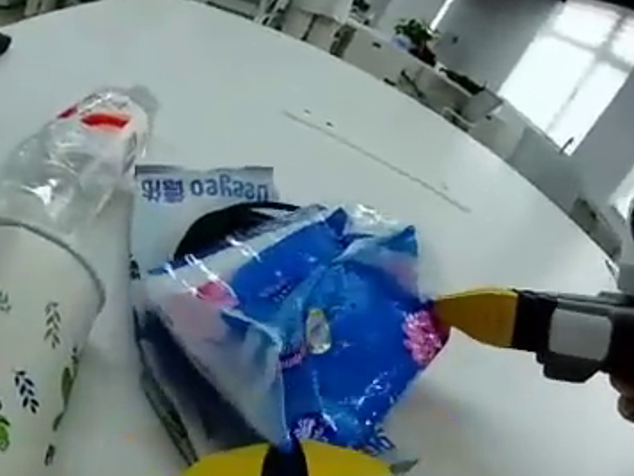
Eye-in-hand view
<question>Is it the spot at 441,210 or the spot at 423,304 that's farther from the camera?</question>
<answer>spot at 441,210</answer>
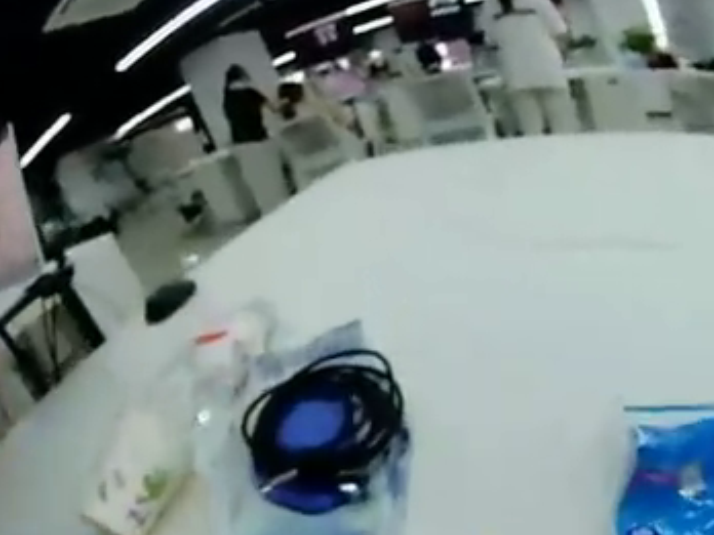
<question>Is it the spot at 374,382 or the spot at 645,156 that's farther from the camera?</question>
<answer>spot at 645,156</answer>
